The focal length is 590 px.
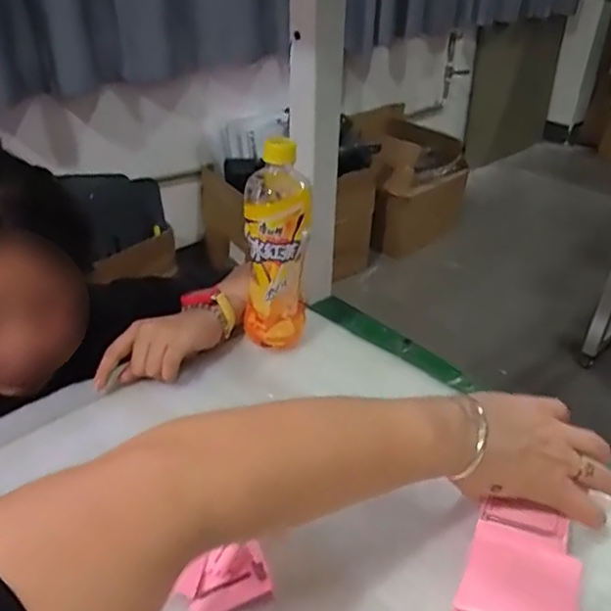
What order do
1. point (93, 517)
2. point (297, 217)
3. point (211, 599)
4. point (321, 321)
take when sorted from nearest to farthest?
point (93, 517) < point (211, 599) < point (297, 217) < point (321, 321)

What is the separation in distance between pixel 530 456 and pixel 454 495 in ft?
0.340

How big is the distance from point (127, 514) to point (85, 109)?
1846mm

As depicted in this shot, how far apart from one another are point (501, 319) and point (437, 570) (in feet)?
4.550

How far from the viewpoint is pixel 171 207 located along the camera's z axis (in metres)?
2.028

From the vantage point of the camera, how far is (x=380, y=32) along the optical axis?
2.488 metres

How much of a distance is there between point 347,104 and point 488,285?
1.204m

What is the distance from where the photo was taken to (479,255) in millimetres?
2012

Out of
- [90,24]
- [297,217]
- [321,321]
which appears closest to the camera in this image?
[297,217]

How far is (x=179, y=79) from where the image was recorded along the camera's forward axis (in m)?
2.173

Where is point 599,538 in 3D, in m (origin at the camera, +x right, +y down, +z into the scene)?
(0.224, 0.177, 0.446)

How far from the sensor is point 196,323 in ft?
1.915

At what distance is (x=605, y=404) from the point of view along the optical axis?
1.818 m

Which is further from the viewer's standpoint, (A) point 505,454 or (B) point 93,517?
(A) point 505,454

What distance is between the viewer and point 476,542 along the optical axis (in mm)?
424

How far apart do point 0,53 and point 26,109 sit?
6.88 inches

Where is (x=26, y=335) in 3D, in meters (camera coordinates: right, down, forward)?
(-0.268, 0.029, 0.563)

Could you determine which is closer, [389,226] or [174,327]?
[174,327]

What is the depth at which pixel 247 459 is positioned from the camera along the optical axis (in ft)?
0.807

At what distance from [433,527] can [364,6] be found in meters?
2.334

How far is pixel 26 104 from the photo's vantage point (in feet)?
5.483

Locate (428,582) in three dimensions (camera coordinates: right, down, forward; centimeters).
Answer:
(8.6, 19.4, 41.1)

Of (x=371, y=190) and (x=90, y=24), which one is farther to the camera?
(x=371, y=190)
